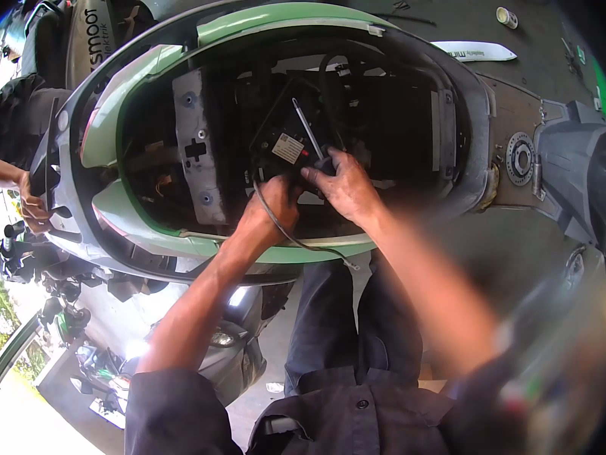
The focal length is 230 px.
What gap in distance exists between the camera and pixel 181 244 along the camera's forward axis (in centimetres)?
34.3

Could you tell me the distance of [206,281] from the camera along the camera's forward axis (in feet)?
0.801

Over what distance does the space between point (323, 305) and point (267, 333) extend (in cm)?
136.3

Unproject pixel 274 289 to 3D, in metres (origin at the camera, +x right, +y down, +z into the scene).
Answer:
(-0.152, 0.334, 1.210)

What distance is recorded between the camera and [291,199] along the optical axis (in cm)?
31.2

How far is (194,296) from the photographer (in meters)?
0.238

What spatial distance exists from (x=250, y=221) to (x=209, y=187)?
7.5 centimetres

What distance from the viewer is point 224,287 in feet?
0.816

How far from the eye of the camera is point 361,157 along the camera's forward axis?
1.713ft

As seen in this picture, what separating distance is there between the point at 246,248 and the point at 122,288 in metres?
0.804

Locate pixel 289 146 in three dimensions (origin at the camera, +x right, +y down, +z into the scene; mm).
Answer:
(-19, -120, 332)

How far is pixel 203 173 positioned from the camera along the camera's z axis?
27.8 centimetres

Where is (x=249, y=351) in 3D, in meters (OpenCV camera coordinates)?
(-0.209, 0.503, 0.828)

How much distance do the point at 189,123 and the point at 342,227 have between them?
33.1cm

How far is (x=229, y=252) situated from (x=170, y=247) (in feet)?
0.551

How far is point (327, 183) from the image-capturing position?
301 mm

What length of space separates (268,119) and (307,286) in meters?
0.469

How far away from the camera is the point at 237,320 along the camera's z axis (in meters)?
0.877
